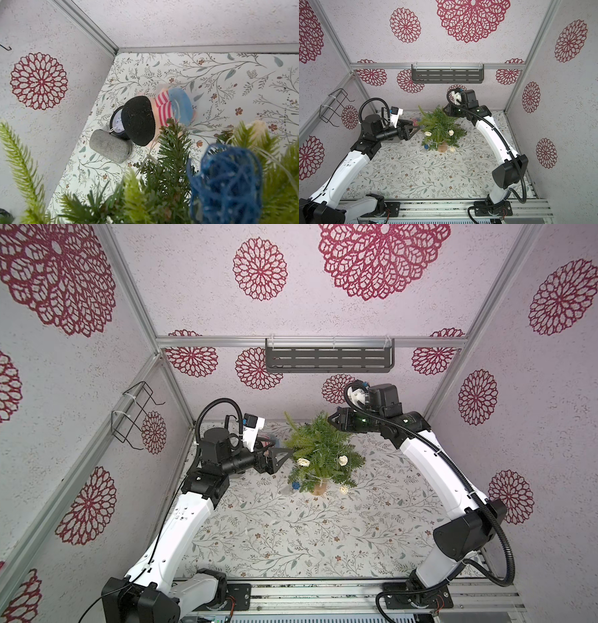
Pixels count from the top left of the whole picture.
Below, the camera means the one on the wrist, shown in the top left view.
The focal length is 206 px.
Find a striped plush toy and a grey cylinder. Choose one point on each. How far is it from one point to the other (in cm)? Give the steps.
Striped plush toy: at (170, 109), depth ≈ 46.8 cm
Grey cylinder: at (111, 145), depth ≈ 57.5 cm
Offset across the image ≈ 18.3 cm
Depth offset = 57.5 - 46.8 = 10.7 cm
Total distance = √(offset across the image² + depth offset²) = √(18.3² + 10.7²) = 21.2 cm
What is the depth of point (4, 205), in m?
0.65
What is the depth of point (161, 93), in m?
0.50
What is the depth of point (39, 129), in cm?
68.9
